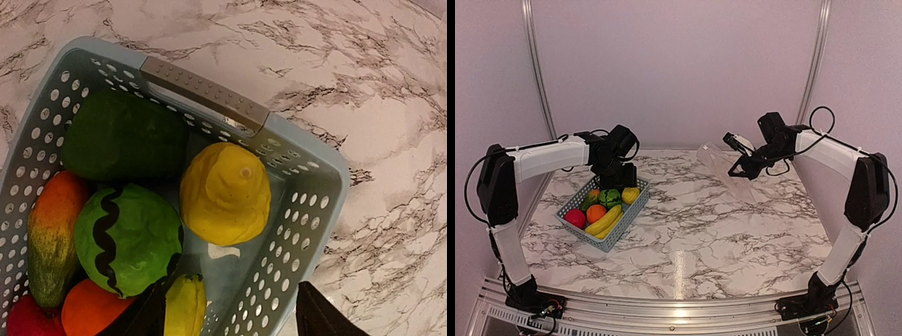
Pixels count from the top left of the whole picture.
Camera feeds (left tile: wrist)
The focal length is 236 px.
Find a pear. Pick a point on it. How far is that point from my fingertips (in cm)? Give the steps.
Where the fingertips would meet: at (230, 295), depth ≈ 9.3 cm
Pear: at (224, 195), depth ≈ 12.6 cm
Ahead = object depth - fingertip depth = 12.6 - 9.3 = 3.3 cm
Right of the fingertips ≈ -0.3 cm
Down from the fingertips ≈ -4.1 cm
Total distance = √(ahead² + right² + down²) = √(3.3² + (-0.3)² + (-4.1)²) = 5.3 cm
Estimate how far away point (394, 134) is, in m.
0.233
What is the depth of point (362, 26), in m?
0.238
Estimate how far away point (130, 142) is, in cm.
14.3
